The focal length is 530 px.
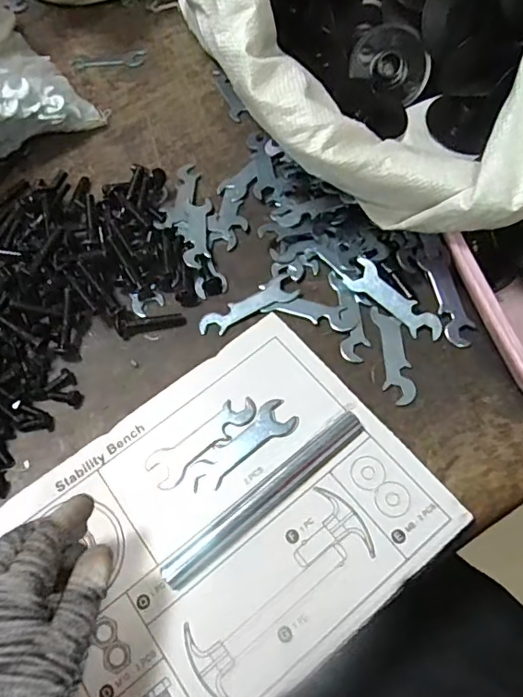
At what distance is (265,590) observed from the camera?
1.178ft

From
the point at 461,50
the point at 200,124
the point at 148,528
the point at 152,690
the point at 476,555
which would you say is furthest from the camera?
the point at 476,555

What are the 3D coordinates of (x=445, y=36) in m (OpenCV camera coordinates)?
(0.163, -0.276, 0.473)

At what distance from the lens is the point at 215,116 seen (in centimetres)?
60.5

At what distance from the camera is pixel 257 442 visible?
1.333 ft

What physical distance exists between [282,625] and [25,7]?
852mm

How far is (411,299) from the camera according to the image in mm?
456

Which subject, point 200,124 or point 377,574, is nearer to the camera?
point 377,574

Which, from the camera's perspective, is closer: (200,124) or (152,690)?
(152,690)

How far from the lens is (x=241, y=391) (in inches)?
16.83

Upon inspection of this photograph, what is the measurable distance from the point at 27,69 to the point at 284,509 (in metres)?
0.542

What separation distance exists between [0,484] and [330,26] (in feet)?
1.620

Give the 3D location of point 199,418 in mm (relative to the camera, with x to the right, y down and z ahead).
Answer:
(-49, 55, 421)

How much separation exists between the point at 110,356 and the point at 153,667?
0.242 meters

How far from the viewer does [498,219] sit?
0.389 metres

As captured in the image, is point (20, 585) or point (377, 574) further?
point (377, 574)

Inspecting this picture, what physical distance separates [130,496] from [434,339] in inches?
10.79

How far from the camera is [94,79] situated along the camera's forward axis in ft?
2.159

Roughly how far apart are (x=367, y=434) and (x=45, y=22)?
0.714 meters

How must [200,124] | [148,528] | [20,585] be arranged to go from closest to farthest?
1. [20,585]
2. [148,528]
3. [200,124]

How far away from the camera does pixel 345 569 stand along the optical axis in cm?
36.0

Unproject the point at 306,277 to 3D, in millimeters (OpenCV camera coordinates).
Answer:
(41, -65, 487)

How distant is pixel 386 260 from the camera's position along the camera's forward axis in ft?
1.550
